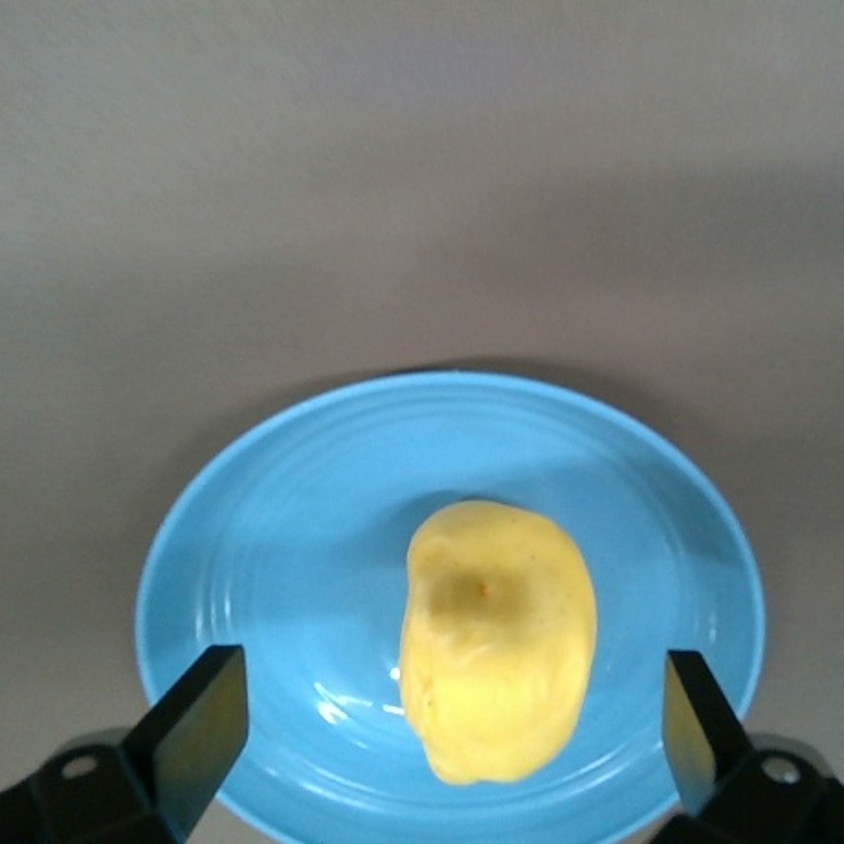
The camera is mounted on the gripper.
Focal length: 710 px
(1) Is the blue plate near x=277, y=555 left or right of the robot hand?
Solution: Confirmed: left.
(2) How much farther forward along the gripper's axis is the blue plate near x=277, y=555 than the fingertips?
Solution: 6.3 cm from the fingertips.
